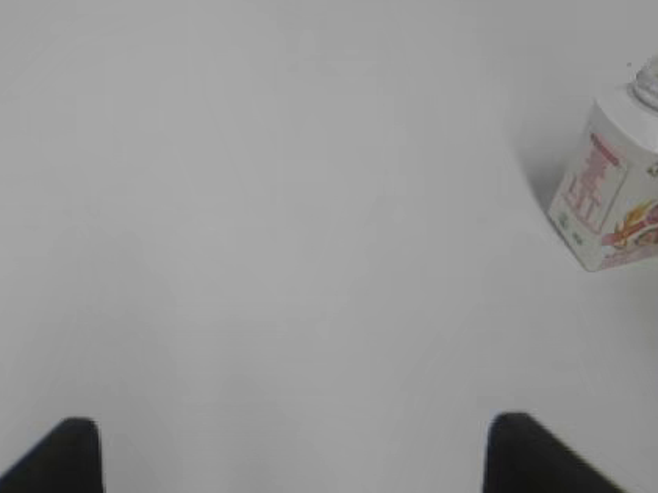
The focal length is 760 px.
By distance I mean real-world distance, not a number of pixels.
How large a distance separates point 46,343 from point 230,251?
10.8cm

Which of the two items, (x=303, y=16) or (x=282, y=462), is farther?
(x=303, y=16)

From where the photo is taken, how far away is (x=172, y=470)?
0.334 metres

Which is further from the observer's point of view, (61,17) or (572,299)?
(61,17)

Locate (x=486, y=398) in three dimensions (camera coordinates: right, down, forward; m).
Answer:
(0.074, 0.071, 0.367)

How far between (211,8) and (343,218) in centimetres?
24.3

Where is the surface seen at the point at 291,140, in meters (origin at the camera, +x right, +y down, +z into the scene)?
(-0.024, -0.068, 0.489)

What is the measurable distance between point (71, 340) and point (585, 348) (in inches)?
10.04

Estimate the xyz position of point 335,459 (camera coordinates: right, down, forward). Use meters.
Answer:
(0.003, 0.095, 0.342)

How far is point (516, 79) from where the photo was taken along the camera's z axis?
54.3cm

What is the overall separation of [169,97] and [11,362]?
21.9 cm

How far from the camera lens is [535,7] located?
23.92 inches

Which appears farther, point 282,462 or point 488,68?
point 488,68

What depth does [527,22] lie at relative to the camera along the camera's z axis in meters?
0.593

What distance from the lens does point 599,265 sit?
420 millimetres

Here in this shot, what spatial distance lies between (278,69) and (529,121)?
0.173 m

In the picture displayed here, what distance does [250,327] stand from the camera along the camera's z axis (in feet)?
1.270

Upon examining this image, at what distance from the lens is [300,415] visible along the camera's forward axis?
356 mm

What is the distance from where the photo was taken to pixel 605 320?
1.318 ft

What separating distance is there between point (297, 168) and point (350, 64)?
4.60 inches

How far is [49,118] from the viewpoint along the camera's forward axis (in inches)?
19.33
